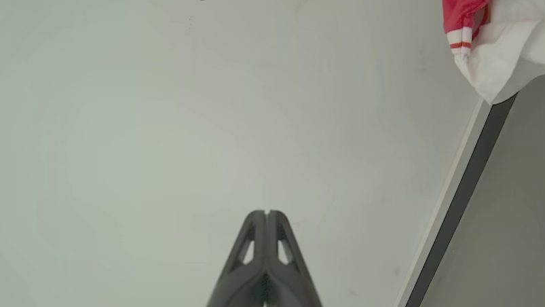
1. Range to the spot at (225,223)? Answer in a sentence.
The z-distance from the camera to the spot at (225,223) is 717 mm.
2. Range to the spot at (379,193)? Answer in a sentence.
The z-distance from the camera to the spot at (379,193) is 709 mm.
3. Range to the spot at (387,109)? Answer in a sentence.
The z-distance from the camera to the spot at (387,109) is 640 mm.
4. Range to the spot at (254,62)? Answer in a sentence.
The z-distance from the camera to the spot at (254,62) is 595 mm.
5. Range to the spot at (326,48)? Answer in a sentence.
The z-distance from the camera to the spot at (326,48) is 594 mm.
